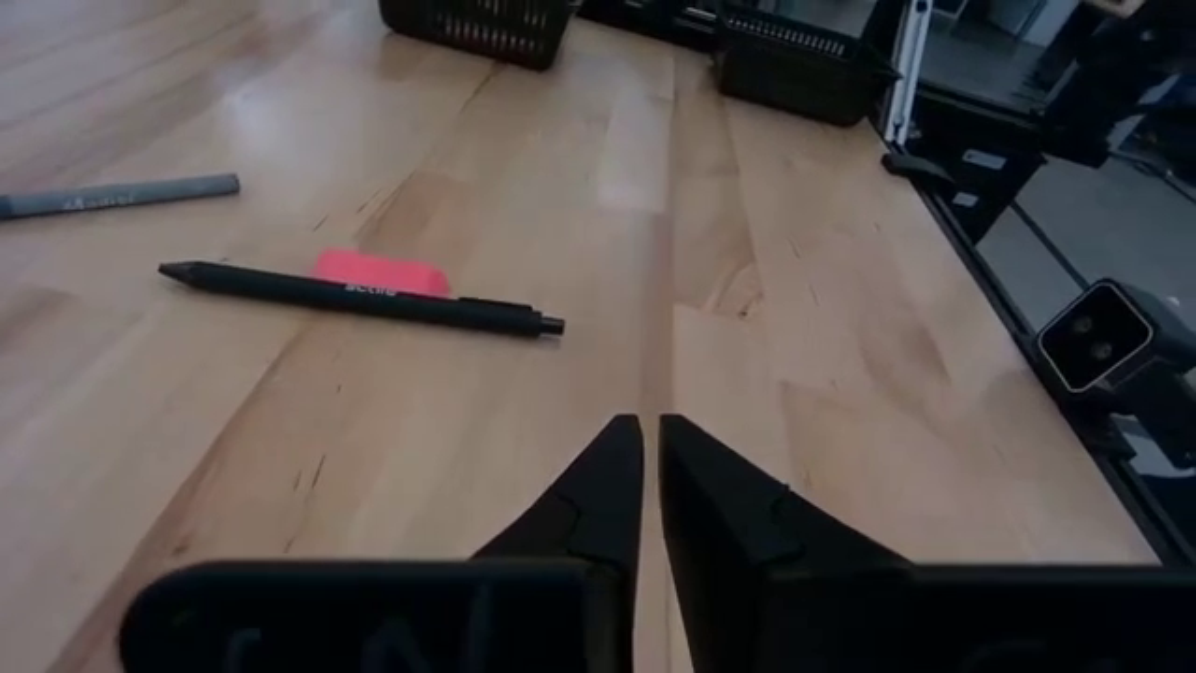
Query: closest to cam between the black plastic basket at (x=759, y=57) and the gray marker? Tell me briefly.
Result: The gray marker sits closer.
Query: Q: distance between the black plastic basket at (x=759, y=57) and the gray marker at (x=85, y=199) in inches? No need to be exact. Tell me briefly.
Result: roughly 18 inches
